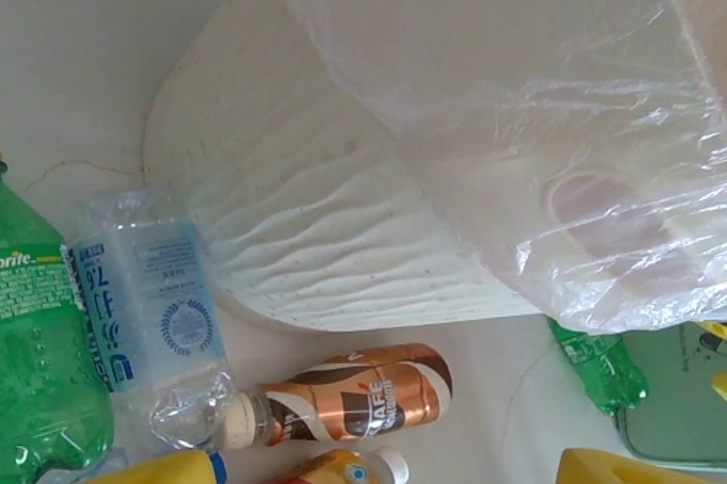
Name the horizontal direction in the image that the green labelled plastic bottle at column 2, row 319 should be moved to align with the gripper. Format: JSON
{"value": "right"}
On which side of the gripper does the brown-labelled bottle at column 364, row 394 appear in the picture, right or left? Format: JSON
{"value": "left"}
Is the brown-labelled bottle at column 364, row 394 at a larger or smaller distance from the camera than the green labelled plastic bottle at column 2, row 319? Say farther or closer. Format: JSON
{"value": "farther"}
